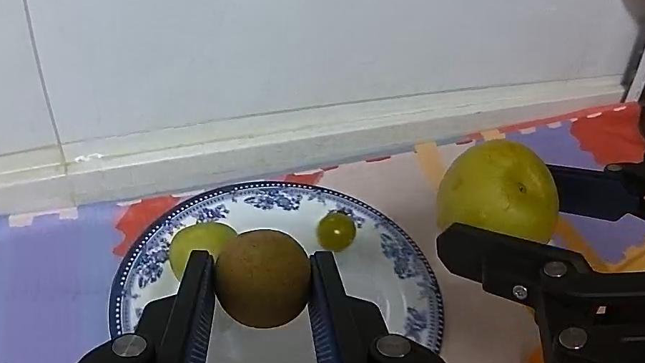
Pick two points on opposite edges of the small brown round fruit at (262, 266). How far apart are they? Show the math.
Actual span ≈ 2.6 cm
Edges: (262, 230), (262, 328)
Span in pixels = 328 − 230 = 98 px
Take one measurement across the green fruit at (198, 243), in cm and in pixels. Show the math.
Actual span ≈ 4.4 cm
Edges: (169, 260), (230, 226)
Span in pixels = √((230 − 169)² + (260 − 226)²) = 70 px
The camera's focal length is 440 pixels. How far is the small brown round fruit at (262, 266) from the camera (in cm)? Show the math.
Distance = focal length × actual span ÷ span in pixels = 440 × 2.6 ÷ 98 = 11.7 cm
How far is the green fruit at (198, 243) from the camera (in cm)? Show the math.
Distance = focal length × actual span ÷ span in pixels = 440 × 4.4 ÷ 70 = 27.7 cm
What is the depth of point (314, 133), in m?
0.37
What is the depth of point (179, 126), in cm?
34.4
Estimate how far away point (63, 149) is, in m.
0.33
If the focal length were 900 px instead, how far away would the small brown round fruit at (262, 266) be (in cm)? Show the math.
Distance = focal length × actual span ÷ span in pixels = 900 × 2.6 ÷ 98 = 23.9 cm
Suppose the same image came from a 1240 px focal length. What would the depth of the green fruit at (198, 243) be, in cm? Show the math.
Distance = focal length × actual span ÷ span in pixels = 1240 × 4.4 ÷ 70 = 77.9 cm
